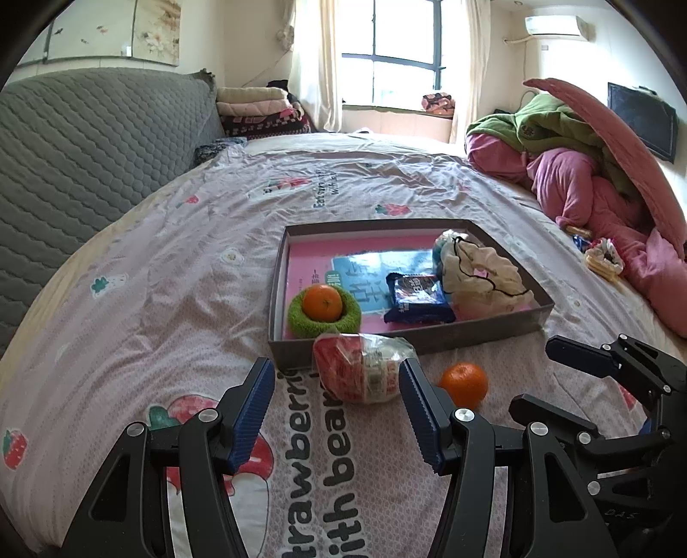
which one closer to camera, point (402, 504) or point (515, 121)?
point (402, 504)
how much further is point (318, 207) than point (414, 237) from the cam
A rough figure will do.
10 centimetres
I'm trying to figure out if point (159, 113) or point (304, 140) is closer to the camera. Which?
point (159, 113)
